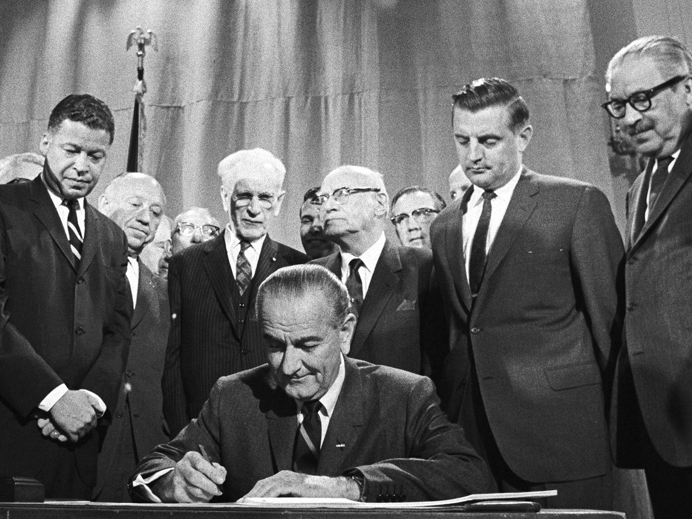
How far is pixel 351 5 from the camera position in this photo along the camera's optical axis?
586 centimetres

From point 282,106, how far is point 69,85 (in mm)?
1530

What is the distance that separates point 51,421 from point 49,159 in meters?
0.97

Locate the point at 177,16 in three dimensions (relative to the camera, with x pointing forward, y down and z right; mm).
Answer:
(6110, -1614, -1120)

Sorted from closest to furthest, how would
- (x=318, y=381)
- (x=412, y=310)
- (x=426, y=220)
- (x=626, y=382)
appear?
(x=318, y=381)
(x=626, y=382)
(x=412, y=310)
(x=426, y=220)

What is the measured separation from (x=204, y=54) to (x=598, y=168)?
254 cm

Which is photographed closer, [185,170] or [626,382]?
[626,382]

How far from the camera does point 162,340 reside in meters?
3.52

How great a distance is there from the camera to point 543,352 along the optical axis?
257 centimetres

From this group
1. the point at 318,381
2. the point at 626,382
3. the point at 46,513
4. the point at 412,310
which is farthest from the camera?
the point at 412,310

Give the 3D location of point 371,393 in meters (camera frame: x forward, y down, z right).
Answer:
(2.13, 0.30, 0.05)

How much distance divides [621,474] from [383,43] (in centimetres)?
312

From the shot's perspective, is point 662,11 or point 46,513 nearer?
point 46,513

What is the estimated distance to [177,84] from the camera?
19.6ft

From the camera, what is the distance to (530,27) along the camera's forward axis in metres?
5.46

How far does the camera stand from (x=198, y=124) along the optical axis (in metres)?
5.86

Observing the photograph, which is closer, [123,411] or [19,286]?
[19,286]

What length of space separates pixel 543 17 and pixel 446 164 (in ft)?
3.23

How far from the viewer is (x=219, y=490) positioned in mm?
1922

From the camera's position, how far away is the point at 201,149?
582 cm

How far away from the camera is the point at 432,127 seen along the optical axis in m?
5.56

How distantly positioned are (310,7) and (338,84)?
0.57 metres

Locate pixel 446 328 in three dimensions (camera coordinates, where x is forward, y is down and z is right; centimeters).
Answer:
(308, 22, 32)
